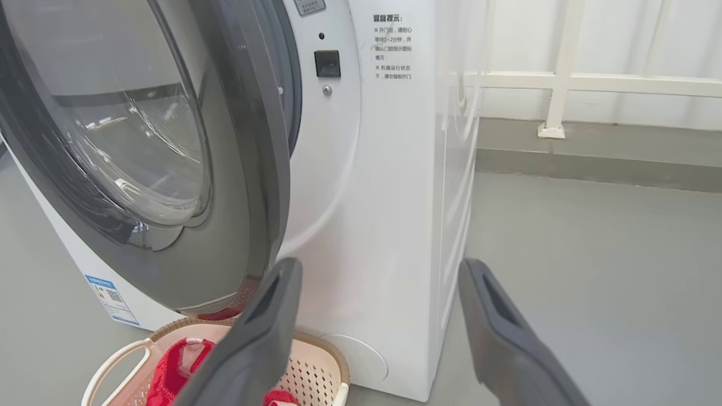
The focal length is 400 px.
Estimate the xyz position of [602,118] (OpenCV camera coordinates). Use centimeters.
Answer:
(66.5, -23.2, 106.5)

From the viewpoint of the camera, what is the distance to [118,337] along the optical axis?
2.200ft

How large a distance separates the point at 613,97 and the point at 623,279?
57.6cm

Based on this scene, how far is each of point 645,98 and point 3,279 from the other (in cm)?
159.1

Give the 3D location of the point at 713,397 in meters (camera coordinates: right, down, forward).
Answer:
(0.455, 0.251, 0.480)

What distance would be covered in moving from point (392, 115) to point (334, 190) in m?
0.102

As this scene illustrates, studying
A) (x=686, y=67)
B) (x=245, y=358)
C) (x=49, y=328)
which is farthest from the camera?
(x=686, y=67)

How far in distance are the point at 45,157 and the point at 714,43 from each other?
126.9 cm

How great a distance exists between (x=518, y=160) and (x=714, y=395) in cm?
63.6

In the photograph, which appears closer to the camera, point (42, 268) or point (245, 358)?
point (245, 358)

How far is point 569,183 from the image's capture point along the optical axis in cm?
99.9

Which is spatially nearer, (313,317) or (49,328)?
(313,317)

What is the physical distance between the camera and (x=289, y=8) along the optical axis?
12.28 inches

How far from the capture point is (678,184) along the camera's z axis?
921mm

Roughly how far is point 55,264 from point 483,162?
3.417ft

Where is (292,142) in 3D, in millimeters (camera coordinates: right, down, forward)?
(-65, -57, 376)

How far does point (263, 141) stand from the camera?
22.1cm

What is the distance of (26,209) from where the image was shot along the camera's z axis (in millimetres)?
1117

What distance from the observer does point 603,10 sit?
35.22 inches

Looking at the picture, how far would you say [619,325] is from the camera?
23.52 inches

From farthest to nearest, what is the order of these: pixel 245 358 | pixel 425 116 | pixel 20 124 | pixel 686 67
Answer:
pixel 686 67, pixel 20 124, pixel 425 116, pixel 245 358

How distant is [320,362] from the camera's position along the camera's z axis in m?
0.469

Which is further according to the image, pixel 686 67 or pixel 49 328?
pixel 686 67
